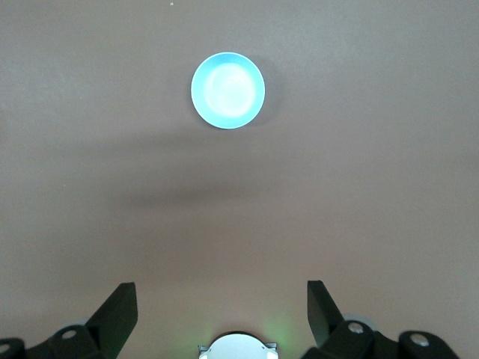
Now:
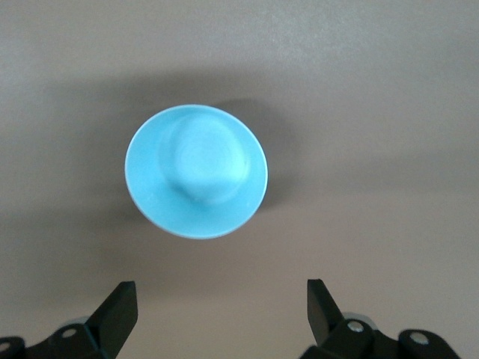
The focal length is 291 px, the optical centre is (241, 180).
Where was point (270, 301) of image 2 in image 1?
[271, 185]
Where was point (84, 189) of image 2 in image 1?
[164, 109]
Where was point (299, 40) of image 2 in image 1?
[282, 21]
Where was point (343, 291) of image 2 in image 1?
[317, 177]
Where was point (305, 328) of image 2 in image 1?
[295, 206]
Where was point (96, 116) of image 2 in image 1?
[174, 65]
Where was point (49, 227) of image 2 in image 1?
[141, 134]
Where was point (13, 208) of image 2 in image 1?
[122, 122]
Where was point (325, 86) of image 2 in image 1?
[297, 45]
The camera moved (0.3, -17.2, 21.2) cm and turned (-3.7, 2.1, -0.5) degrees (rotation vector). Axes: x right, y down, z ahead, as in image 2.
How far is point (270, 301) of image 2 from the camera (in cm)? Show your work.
Match in image 1: (271, 185)
Lens distortion: small
Without the rotation = (271, 185) rotated by (3.7, -2.1, 0.5) degrees = (260, 166)
Parallax in y = 166 - 301 = -135 px
Pixels from centre = 166 - 180 = -14 px
Depth = (focal length * move down - pixels from centre * move ahead) / parallax = (291 * (-17.2) - (-14) * 21.2) / (-135) = (-5005.2 - (-296.8)) / (-135) = -4708.4 / (-135) = 34.9 cm
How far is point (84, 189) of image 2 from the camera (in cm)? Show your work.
Match in image 1: (164, 109)
Lens distortion: small
Without the rotation = (164, 109) rotated by (3.7, -2.1, 0.5) degrees = (152, 87)
Parallax in y = 87 - 189 = -102 px
Pixels from centre = 87 - 180 = -93 px
Depth = (focal length * move down - pixels from centre * move ahead) / parallax = (291 * (-17.2) - (-93) * 21.2) / (-102) = (-5005.2 - (-1971.6)) / (-102) = -3033.6 / (-102) = 29.7 cm
